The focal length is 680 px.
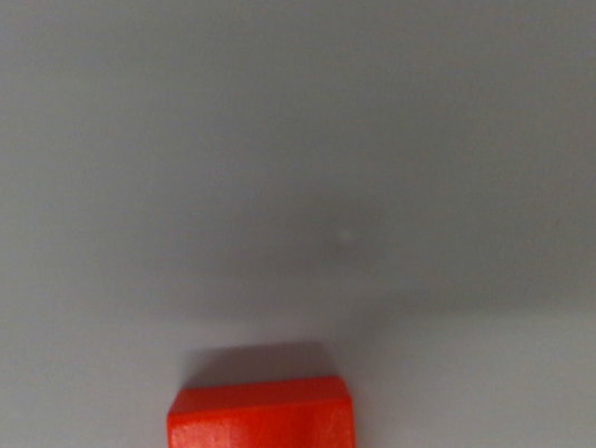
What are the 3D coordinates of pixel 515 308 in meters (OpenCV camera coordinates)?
(0.058, 0.022, 0.181)

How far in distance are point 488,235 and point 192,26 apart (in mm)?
93

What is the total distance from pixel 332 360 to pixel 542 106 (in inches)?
3.38

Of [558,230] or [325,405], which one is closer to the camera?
[325,405]

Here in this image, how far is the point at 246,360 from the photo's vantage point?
17.8 centimetres

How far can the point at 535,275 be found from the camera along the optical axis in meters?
0.181

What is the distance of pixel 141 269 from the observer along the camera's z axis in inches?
6.91

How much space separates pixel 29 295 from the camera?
17.4 cm

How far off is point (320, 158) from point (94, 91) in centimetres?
5.9

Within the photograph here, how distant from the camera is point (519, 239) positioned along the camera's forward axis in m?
0.180

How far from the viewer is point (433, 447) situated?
7.15 inches

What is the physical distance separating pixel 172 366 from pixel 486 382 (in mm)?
84

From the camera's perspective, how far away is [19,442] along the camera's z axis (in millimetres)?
175

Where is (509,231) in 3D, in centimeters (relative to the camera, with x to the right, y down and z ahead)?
(5.6, 0.2, 18.0)

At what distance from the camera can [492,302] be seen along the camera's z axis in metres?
0.181

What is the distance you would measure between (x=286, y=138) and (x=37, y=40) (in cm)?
6.7

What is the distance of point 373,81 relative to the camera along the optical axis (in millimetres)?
177

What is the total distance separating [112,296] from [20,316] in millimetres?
24

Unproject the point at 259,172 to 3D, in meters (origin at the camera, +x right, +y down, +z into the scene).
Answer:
(-0.010, -0.013, 0.176)
